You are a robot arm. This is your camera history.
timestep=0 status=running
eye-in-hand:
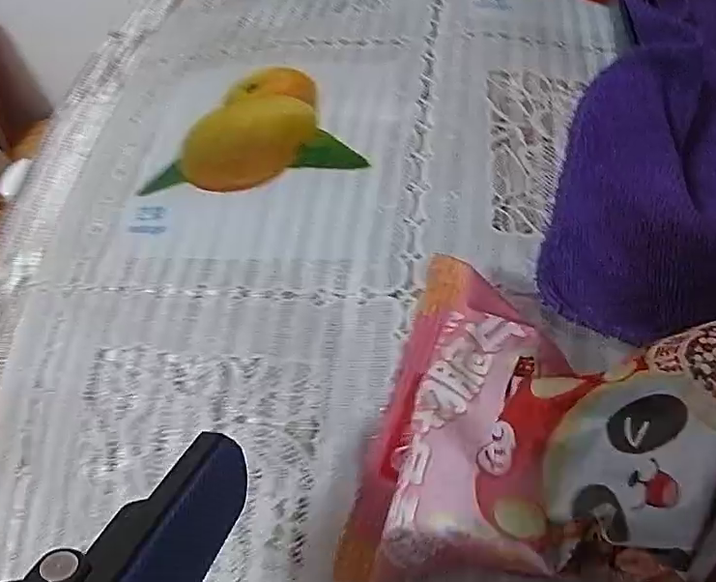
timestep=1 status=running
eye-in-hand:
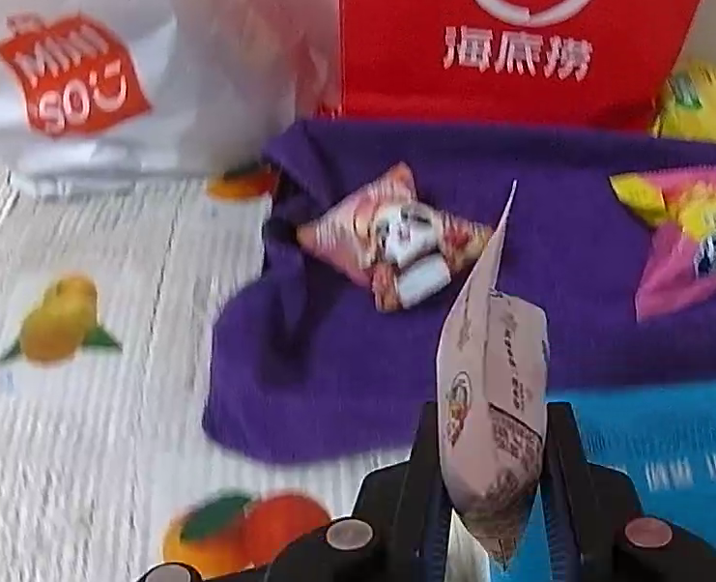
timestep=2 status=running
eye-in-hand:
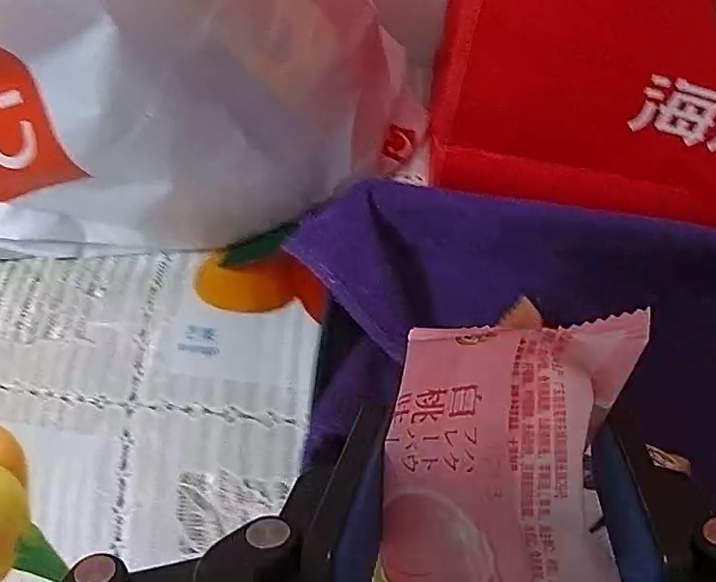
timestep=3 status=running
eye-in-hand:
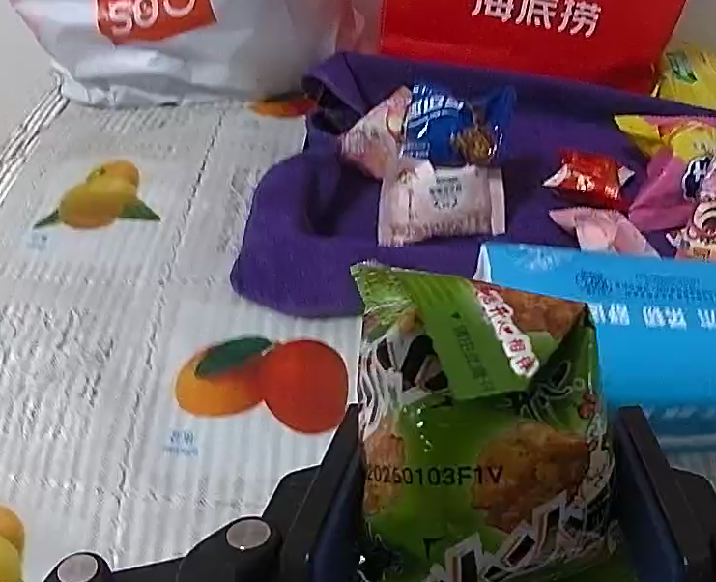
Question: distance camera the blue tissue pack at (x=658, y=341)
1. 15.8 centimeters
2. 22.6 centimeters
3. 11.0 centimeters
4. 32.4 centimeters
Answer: 2

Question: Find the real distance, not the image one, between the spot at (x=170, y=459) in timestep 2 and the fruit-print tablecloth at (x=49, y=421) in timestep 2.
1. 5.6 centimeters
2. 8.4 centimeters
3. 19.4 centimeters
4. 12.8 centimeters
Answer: 1

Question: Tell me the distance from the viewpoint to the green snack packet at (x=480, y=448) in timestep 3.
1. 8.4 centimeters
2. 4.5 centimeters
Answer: 1

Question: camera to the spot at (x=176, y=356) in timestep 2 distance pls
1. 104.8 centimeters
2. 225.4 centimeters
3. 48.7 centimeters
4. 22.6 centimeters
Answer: 4

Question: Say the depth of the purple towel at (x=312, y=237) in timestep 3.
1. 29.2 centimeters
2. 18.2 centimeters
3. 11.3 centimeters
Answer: 1

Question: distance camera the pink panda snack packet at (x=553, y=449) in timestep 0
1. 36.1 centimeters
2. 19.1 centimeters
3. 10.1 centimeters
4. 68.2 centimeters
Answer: 3

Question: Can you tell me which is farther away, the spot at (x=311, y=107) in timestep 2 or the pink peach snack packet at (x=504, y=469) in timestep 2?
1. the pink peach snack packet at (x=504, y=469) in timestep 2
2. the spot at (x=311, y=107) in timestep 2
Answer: 2

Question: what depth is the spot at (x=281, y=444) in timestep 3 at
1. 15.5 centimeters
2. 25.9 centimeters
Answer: 2

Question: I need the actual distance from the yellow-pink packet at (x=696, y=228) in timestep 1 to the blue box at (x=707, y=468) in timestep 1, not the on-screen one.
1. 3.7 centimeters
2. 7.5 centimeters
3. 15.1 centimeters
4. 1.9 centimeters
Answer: 3

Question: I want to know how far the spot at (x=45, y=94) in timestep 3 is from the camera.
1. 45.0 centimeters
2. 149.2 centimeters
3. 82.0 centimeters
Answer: 1

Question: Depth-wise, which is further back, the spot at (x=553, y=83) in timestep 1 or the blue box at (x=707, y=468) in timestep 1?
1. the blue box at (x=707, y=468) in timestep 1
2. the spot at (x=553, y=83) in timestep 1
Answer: 2

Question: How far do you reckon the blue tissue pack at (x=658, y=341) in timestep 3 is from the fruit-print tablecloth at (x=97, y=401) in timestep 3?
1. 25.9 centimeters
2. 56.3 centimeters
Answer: 1

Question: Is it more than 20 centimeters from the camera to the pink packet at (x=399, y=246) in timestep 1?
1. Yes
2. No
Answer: 1

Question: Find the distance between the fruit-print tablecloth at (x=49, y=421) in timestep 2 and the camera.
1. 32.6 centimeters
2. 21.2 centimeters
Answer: 2

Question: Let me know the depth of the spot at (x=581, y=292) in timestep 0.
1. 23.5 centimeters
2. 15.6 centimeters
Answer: 2

